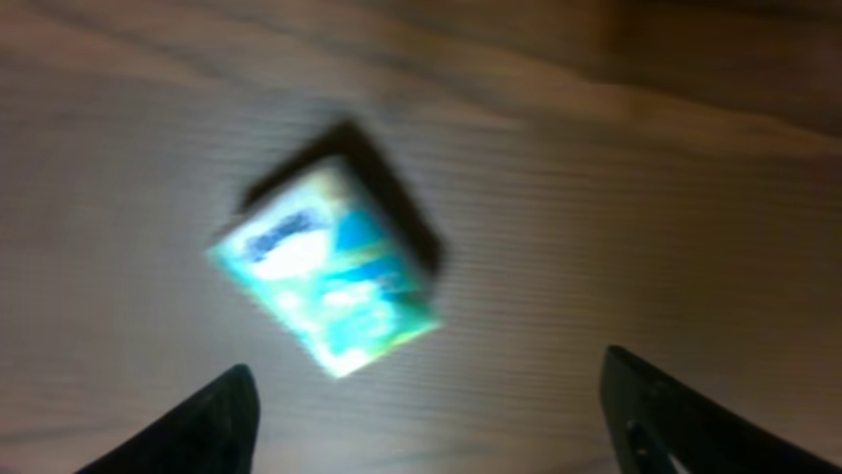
Prompt: Are my finger tips less than 10 centimetres off from the teal packet? Write 1 for yes and 0 for no.
Response: 1

